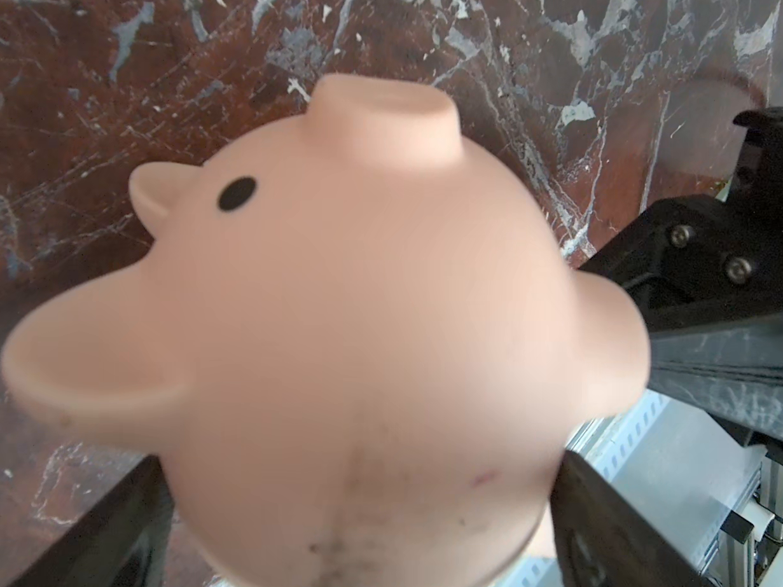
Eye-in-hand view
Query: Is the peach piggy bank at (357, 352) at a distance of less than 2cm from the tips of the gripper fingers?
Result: No.
